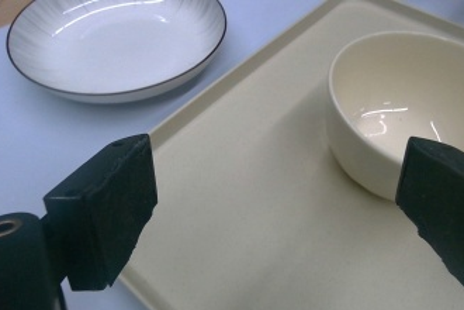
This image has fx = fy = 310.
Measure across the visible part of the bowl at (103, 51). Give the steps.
True span ≈ 16.4 cm
Edge pixels: (7, 51), (214, 51)
Apparent span = 214 - 7 = 207 px
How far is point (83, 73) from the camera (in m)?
0.264
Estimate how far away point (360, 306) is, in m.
0.173
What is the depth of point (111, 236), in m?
0.073
